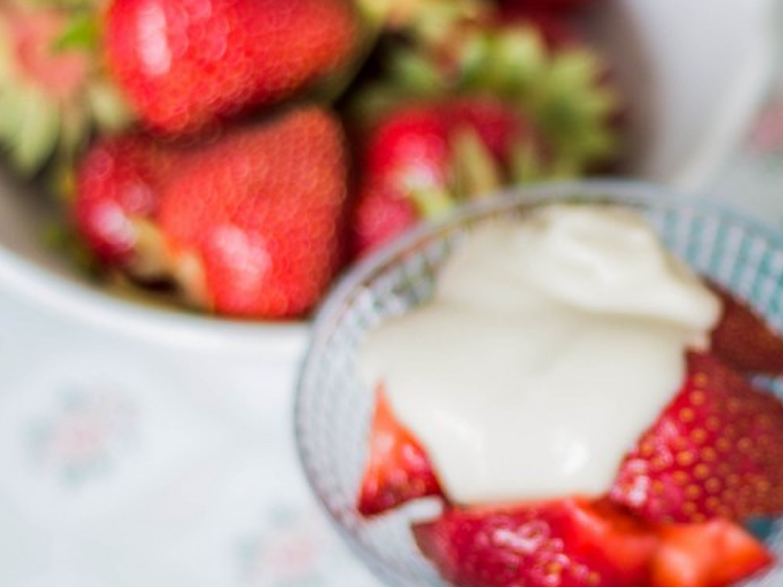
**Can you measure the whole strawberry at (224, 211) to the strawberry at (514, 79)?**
6.7 cm.

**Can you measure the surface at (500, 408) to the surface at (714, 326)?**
4.3 cm.

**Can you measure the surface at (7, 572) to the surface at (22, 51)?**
10.4 cm.

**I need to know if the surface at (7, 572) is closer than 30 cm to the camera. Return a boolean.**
False

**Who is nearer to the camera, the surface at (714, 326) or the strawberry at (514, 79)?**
The surface at (714, 326).

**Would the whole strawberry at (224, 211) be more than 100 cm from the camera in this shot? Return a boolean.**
False

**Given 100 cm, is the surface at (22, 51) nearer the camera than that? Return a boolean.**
True

